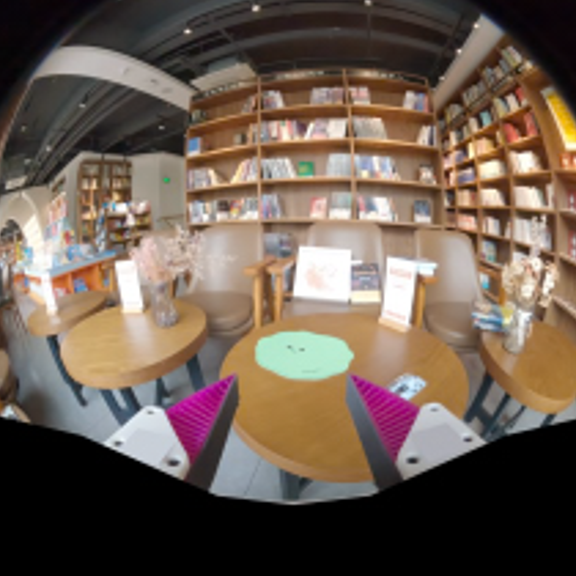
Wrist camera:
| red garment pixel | can't see any red garment |
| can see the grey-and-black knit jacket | no |
| the spot at pixel (429,122) distance to camera (centimeters) | 163.2 |
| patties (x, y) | not in the image |
| distance from camera to the round green mouse mat (centimeters) | 59.2 |
| estimated depth of the round wooden table at (311,421) (centimeters) | 38.1 |
